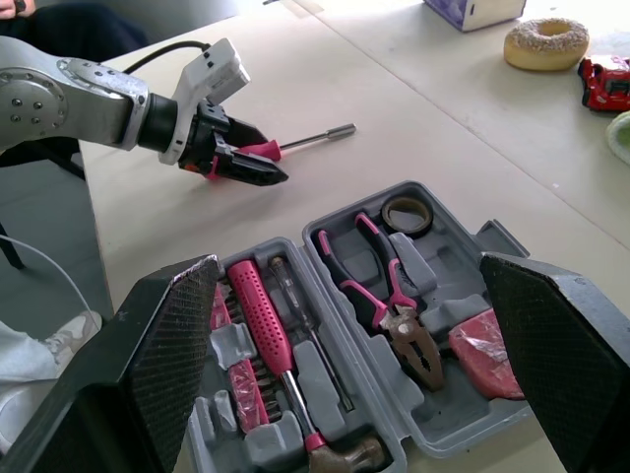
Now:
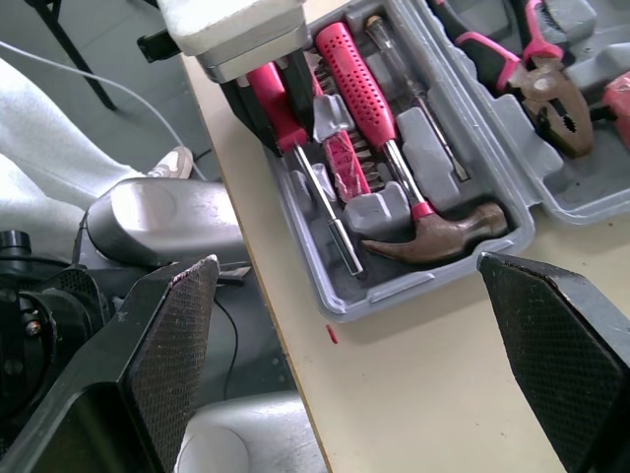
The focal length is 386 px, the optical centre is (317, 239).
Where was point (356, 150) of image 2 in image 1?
[257, 378]
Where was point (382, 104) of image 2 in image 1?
[281, 337]
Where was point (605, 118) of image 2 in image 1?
[452, 357]
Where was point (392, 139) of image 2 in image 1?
[289, 369]
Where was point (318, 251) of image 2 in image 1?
out of view
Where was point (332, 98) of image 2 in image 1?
[238, 326]
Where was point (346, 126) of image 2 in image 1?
[249, 354]
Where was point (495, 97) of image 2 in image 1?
[370, 336]
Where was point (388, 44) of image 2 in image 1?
[287, 283]
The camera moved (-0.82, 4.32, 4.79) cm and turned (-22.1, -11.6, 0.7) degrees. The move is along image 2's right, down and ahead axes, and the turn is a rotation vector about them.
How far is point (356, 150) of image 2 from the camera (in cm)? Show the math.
In image 1: (257, 378)
Lens distortion: small
With the camera's turn undone = (257, 378) rotated by (22.1, 11.6, -0.7) degrees = (338, 223)
Parallax in y = 223 - 150 = 73 px
Pixels from centre = 223 - 239 = -16 px
Depth = (focal length · move down - pixels from centre · move ahead) / parallax = (386 · 4.32 - (-16) · 4.79) / 73 = (1667.52 - (-76.64)) / 73 = 1744.16 / 73 = 23.9 cm
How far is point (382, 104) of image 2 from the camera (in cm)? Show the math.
In image 1: (281, 337)
Lens distortion: small
With the camera's turn undone = (281, 337) rotated by (22.1, 11.6, -0.7) degrees = (361, 185)
Parallax in y = 185 - 104 = 81 px
Pixels from centre = 185 - 239 = -54 px
Depth = (focal length · move down - pixels from centre · move ahead) / parallax = (386 · 4.32 - (-54) · 4.79) / 81 = (1667.52 - (-258.66)) / 81 = 1926.18 / 81 = 23.8 cm
